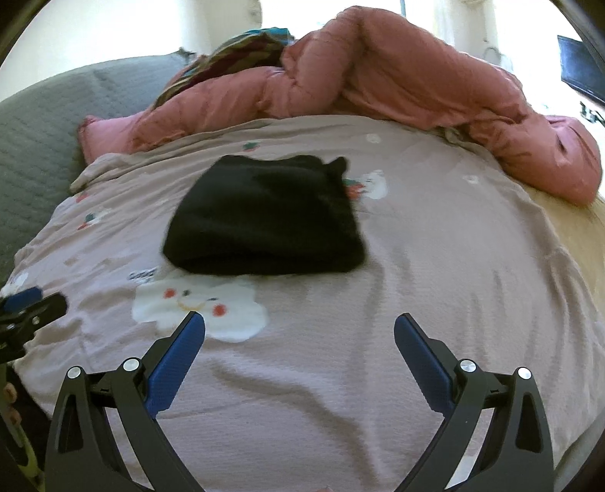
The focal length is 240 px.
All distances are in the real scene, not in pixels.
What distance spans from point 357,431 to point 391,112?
0.65 metres

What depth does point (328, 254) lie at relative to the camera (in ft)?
0.68

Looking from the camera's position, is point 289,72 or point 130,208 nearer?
point 130,208

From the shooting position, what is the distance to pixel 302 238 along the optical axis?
19.9 cm

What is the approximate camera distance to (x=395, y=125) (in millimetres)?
527

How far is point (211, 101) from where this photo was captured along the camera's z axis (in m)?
0.54

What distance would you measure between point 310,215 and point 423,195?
212 mm

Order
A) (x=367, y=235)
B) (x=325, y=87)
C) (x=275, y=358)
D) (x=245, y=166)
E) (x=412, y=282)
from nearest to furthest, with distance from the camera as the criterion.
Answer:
(x=275, y=358), (x=412, y=282), (x=367, y=235), (x=245, y=166), (x=325, y=87)

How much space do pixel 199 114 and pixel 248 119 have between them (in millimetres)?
142

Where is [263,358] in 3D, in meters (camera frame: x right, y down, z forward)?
(-0.027, 0.078, 0.151)

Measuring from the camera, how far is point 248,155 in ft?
1.53

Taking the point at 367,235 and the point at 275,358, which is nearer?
the point at 275,358

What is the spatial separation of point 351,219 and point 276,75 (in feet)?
1.87

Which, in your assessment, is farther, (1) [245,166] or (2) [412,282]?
(1) [245,166]

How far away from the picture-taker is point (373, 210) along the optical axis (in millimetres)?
297

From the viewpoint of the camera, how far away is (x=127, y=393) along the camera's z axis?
4.6 centimetres

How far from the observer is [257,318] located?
17.8 cm

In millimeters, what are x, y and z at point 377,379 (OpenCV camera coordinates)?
(49, 86, 129)

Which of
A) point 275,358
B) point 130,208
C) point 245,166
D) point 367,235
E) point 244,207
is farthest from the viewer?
point 130,208

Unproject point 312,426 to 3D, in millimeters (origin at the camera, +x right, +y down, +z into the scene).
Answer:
(6, 108, 112)

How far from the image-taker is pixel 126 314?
0.18 m

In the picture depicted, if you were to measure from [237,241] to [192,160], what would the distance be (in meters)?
0.43

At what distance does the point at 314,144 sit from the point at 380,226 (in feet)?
0.98
